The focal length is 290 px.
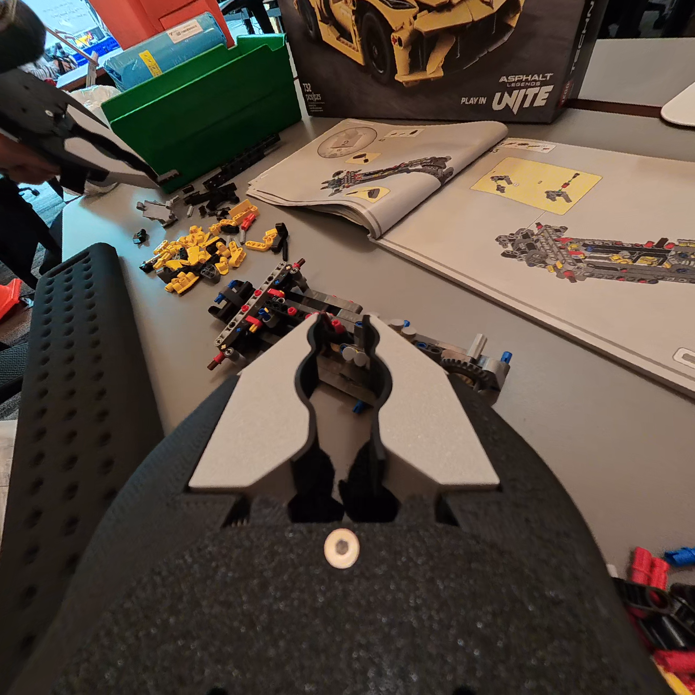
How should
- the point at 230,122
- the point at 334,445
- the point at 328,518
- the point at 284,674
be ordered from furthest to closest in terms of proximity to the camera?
1. the point at 230,122
2. the point at 334,445
3. the point at 328,518
4. the point at 284,674

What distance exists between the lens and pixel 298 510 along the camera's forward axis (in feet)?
0.52

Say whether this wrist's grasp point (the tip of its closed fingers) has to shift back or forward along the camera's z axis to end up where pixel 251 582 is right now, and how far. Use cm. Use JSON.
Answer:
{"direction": "back", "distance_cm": 10.7}

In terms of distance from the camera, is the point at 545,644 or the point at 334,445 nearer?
the point at 545,644

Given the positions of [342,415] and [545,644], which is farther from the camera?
[342,415]

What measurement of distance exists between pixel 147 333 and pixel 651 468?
368 mm

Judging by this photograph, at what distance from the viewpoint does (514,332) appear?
0.18 metres

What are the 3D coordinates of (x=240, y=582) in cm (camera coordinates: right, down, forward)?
(-1.7, 3.7, 4.6)

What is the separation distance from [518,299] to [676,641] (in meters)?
0.16

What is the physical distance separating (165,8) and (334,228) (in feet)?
4.26

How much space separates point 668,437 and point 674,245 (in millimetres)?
134

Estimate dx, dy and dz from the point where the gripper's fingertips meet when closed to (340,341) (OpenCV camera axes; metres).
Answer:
(-0.003, 0.012, 0.032)

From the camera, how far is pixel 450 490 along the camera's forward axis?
0.206 ft

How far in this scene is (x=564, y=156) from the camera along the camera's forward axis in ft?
0.86

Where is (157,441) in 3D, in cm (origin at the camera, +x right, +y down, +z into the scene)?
(-12.9, 6.3, 19.8)

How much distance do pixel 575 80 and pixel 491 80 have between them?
8.0 cm

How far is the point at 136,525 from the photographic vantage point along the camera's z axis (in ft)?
0.18

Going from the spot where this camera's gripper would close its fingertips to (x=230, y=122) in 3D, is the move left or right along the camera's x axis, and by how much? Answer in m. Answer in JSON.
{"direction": "left", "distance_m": 0.181}

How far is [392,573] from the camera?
0.153ft

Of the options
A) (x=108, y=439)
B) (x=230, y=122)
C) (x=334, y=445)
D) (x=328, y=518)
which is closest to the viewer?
(x=328, y=518)

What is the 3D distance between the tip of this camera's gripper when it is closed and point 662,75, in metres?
0.45

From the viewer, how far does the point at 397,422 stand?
0.256ft

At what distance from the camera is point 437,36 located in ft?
1.02

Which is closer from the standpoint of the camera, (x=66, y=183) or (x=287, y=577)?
(x=287, y=577)

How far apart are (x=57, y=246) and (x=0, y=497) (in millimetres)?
1286

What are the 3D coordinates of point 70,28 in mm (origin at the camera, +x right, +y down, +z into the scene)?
(-3059, -3523, 3219)

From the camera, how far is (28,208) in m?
0.98
